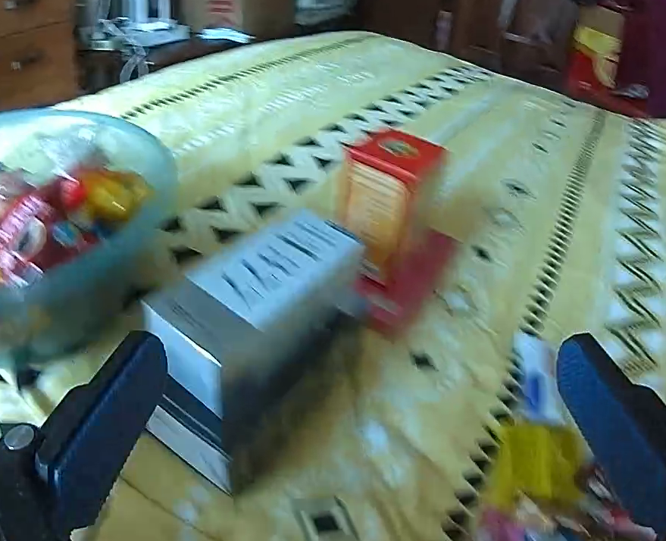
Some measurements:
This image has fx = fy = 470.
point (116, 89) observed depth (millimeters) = 834
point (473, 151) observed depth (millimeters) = 786
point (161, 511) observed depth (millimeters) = 295
